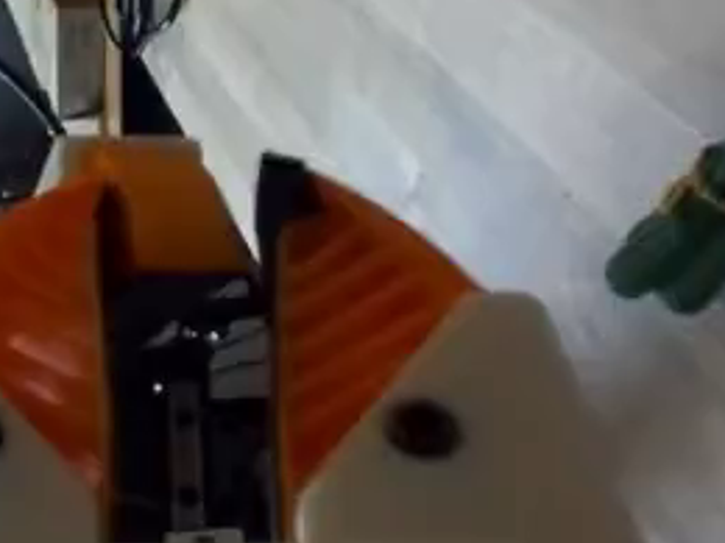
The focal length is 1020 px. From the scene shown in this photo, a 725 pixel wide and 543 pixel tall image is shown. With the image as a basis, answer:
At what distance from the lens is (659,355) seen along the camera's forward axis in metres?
0.322

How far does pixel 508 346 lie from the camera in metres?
0.134

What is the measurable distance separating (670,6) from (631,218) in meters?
0.063

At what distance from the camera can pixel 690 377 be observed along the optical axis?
1.022 ft

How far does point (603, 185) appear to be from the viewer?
12.92 inches

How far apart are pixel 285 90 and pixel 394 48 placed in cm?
12.6

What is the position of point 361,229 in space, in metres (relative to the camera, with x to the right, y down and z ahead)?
(0.000, -0.006, 0.156)

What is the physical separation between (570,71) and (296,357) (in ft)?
0.725

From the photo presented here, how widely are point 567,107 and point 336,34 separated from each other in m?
0.165

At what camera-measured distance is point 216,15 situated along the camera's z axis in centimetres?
61.7

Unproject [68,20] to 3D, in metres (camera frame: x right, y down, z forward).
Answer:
(-0.371, -0.319, 1.245)

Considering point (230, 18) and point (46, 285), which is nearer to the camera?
point (46, 285)

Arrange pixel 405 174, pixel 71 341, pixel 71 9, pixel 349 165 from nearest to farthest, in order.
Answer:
pixel 71 341 → pixel 405 174 → pixel 349 165 → pixel 71 9

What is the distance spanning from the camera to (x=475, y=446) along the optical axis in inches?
4.75

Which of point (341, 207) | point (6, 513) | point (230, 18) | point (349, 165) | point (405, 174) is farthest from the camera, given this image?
point (230, 18)

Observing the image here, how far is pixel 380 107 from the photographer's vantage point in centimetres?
44.8

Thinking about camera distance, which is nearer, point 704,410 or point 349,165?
point 704,410

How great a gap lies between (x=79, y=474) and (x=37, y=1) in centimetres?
138.5

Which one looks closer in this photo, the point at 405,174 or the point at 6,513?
the point at 6,513

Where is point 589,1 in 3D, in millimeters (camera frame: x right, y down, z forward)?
(67, -81, 317)

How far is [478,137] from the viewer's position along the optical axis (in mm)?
384

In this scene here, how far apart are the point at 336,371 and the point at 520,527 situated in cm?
3.0

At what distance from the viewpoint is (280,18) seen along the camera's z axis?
53.0 cm
